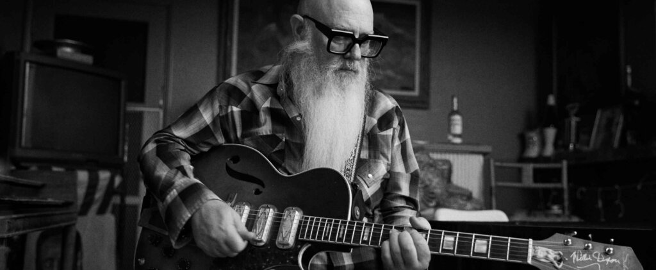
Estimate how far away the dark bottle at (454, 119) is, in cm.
453.1
